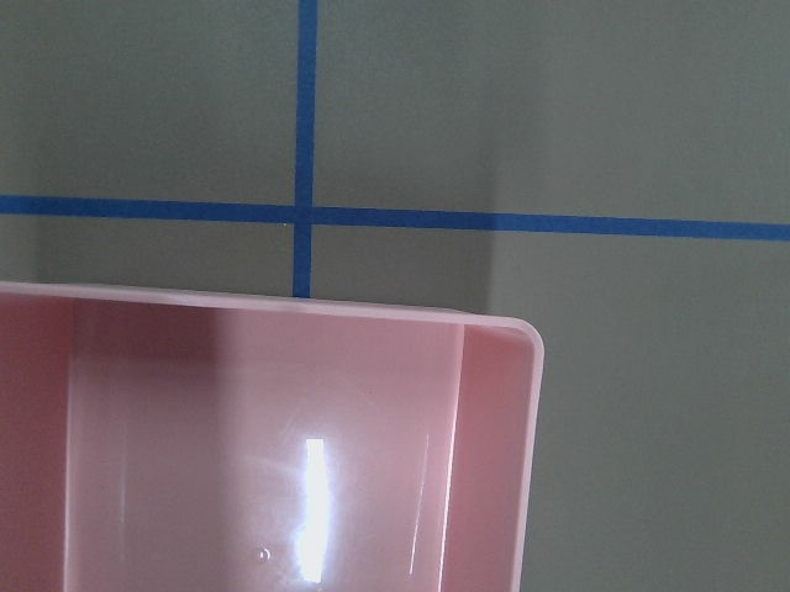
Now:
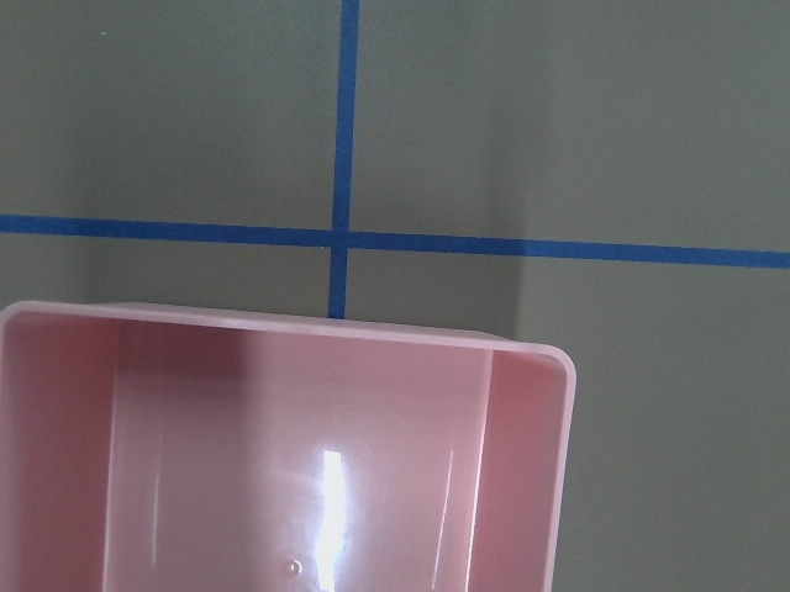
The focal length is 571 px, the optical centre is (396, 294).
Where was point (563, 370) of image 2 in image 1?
[531, 344]
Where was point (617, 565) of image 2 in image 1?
[595, 545]
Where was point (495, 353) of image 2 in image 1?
[466, 328]
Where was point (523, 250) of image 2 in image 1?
[495, 225]
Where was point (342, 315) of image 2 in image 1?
[308, 294]
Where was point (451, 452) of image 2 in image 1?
[423, 433]
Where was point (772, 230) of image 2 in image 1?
[749, 200]
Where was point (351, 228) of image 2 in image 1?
[314, 204]
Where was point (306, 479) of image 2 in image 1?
[273, 463]
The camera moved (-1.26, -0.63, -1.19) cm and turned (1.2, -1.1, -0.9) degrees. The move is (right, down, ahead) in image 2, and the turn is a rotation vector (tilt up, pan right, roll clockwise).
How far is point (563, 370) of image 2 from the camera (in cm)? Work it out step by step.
Same point in image 1: (531, 344)
Lens distortion: small
Corrected for the turn = (531, 344) rotated by (-1.2, 1.1, 0.9) degrees = (542, 359)
Parallax in x = 542 - 563 = -21 px
Pixels from centre = 542 - 396 = 146 px
Depth = (focal length × move right - pixels from centre × move ahead) / parallax = (571 × (-1.26) - 146 × (-1.19)) / (-21) = (-719.46 - (-173.74)) / (-21) = -545.72 / (-21) = 26.0 cm
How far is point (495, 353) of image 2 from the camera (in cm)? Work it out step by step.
Same point in image 1: (466, 328)
Lens distortion: small
Corrected for the turn = (466, 328) rotated by (-1.2, 1.1, 0.9) degrees = (477, 341)
Parallax in x = 477 - 495 = -18 px
Pixels from centre = 477 - 396 = 81 px
Depth = (focal length × move right - pixels from centre × move ahead) / parallax = (571 × (-1.26) - 81 × (-1.19)) / (-18) = (-719.46 - (-96.39)) / (-18) = -623.07 / (-18) = 34.6 cm
